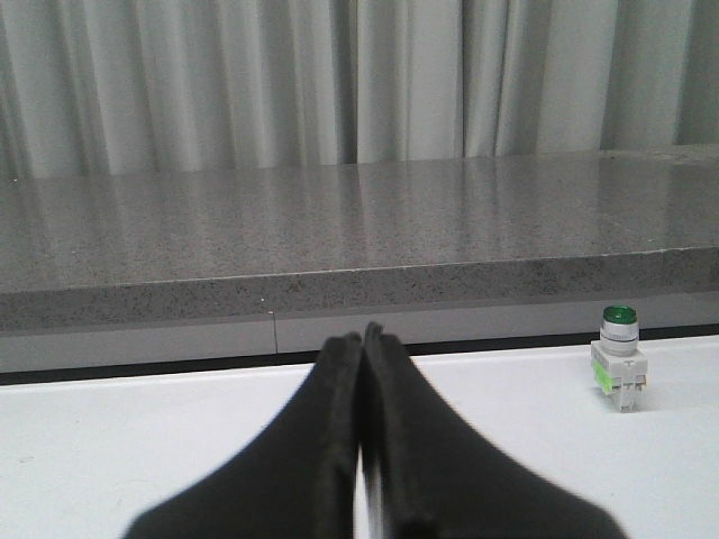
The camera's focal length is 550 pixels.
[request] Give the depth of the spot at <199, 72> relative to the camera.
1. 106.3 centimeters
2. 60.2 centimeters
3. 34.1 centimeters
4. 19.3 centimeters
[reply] 1. 106.3 centimeters
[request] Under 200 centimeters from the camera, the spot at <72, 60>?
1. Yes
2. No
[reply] 1. Yes
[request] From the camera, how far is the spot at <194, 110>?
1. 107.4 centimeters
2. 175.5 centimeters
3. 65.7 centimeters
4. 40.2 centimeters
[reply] 1. 107.4 centimeters
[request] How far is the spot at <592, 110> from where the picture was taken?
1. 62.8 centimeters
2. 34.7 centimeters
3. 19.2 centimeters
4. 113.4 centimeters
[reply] 4. 113.4 centimeters
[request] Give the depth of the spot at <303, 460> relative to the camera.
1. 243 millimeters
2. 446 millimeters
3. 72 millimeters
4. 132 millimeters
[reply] 3. 72 millimeters
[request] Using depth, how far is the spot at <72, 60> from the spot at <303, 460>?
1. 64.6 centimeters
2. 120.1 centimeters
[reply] 2. 120.1 centimeters
